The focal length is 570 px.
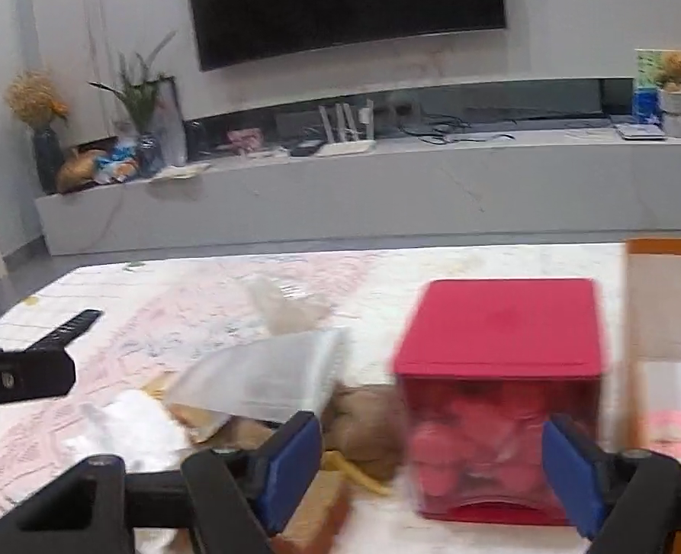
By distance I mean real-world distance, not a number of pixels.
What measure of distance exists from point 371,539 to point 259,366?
14.7 cm

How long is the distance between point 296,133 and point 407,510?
195.8 cm

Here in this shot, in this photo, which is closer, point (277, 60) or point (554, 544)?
point (554, 544)

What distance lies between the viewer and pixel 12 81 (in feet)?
7.989

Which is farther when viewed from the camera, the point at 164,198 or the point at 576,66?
the point at 164,198

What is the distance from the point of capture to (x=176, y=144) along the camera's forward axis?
2.320 m

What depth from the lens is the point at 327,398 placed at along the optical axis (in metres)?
0.381

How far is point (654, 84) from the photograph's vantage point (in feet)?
5.267

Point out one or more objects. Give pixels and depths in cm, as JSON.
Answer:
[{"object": "red-lidded box", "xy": [503, 385], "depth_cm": 29.1}, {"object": "brown plush", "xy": [366, 430], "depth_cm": 36.0}, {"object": "white folded cloth", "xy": [266, 378], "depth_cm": 39.8}]

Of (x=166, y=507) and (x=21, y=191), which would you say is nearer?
(x=166, y=507)

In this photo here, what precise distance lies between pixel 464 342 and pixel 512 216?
1556 millimetres

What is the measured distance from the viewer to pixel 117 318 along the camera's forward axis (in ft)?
2.362

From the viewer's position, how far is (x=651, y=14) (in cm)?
153.8

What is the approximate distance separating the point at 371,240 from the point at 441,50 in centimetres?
70.5

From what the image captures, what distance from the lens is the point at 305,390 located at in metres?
0.374

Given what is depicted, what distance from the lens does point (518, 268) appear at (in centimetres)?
63.6

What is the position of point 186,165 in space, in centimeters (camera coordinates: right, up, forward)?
(-64.9, 45.8, 230.0)

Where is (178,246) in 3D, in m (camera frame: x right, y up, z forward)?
(-0.673, 0.127, 2.301)
